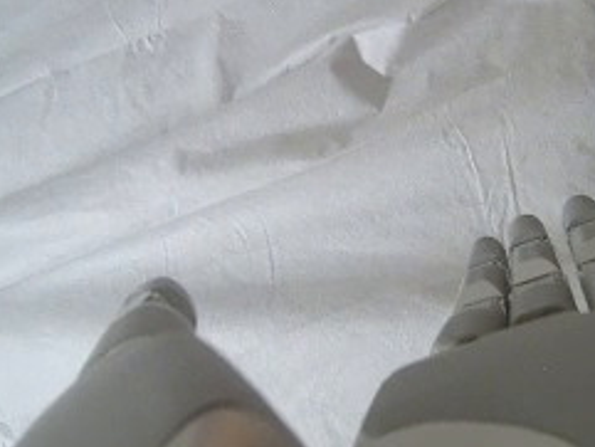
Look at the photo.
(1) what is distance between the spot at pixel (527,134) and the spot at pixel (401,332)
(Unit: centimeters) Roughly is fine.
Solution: approx. 21 cm
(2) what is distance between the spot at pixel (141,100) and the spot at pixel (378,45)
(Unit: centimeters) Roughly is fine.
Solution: approx. 29 cm
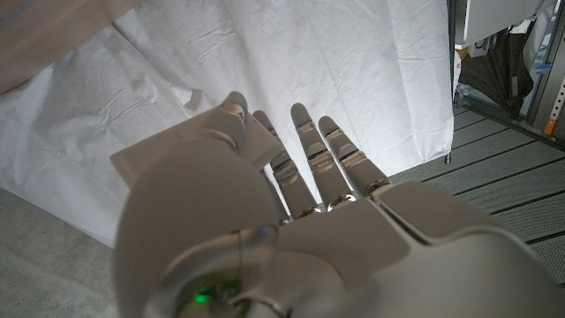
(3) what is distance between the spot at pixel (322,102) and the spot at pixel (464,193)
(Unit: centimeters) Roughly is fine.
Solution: approx. 145 cm
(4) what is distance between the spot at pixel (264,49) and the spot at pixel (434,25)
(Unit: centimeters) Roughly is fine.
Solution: approx. 50 cm
